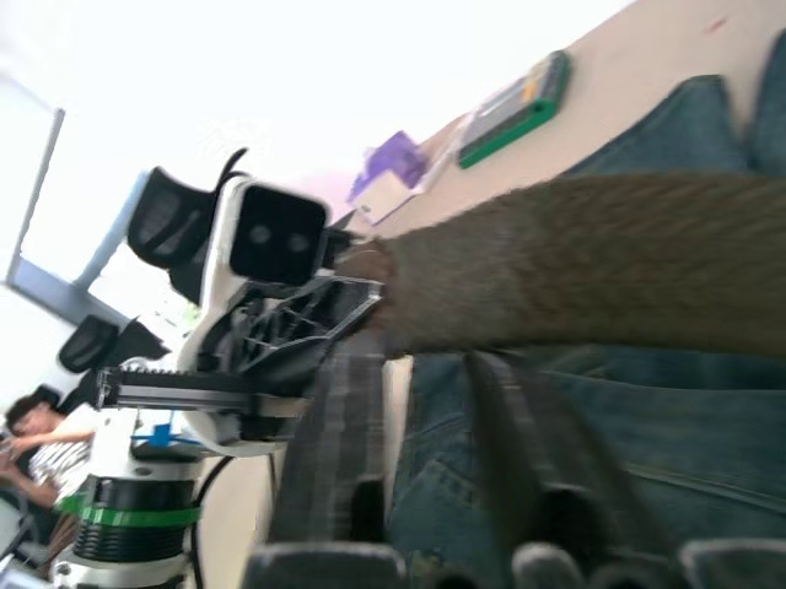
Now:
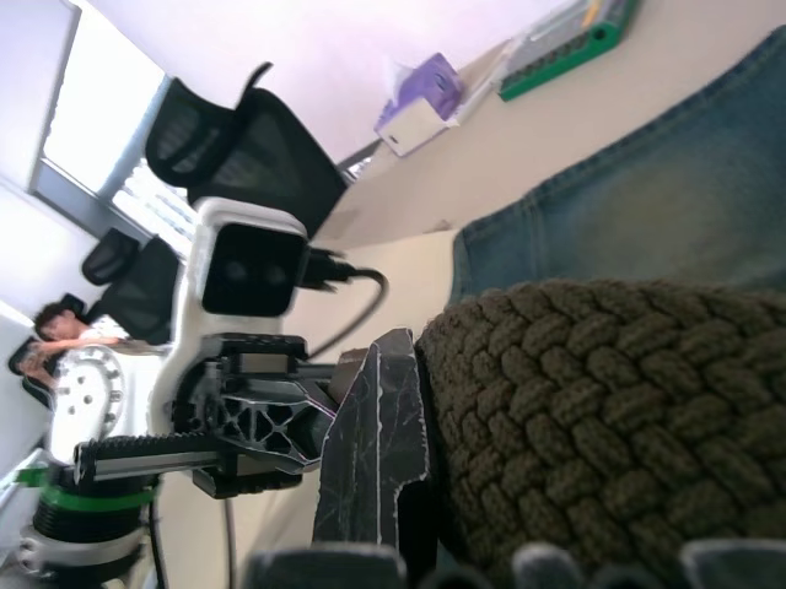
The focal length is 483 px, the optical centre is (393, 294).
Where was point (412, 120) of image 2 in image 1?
[381, 190]
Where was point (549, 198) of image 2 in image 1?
hidden
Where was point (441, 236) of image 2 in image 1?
hidden
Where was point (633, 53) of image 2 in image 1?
[567, 121]
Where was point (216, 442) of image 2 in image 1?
moved
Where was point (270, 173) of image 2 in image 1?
hidden
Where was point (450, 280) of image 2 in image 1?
hidden
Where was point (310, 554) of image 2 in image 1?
on the gripper
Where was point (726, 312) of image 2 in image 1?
on the gripper
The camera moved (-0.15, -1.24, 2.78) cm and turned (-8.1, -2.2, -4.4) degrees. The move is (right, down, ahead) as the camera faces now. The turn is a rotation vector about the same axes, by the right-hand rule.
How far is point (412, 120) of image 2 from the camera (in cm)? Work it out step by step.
In image 1: (381, 190)
Lens distortion: small
Without the rotation = (381, 190) rotated by (8.1, 2.2, 4.4) degrees = (410, 116)
Disparity in y = 116 - 120 = -4 px, too small to triangulate
Estimated depth ≈ 64.8 cm
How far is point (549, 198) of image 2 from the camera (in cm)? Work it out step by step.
In image 1: hidden, so can't triangulate
Estimated depth ≈ 34.9 cm
